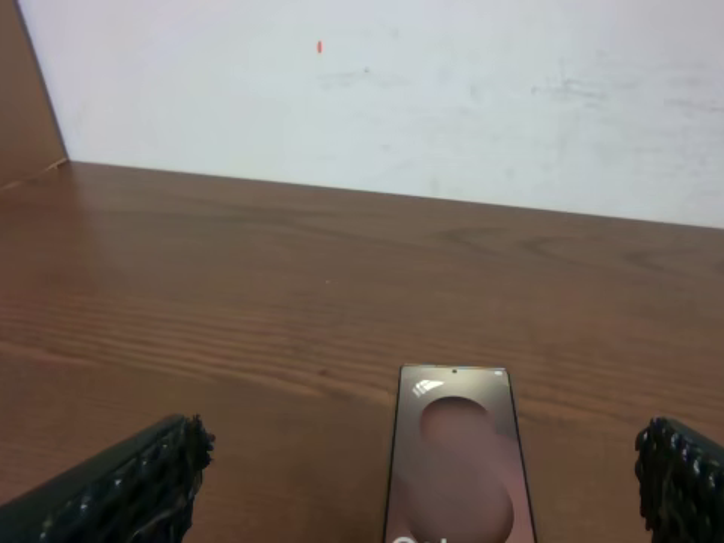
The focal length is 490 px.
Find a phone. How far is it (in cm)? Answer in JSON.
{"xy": [457, 503], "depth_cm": 26.1}
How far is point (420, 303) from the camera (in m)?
0.42
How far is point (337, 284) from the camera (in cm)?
43.4
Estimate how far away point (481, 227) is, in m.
0.55
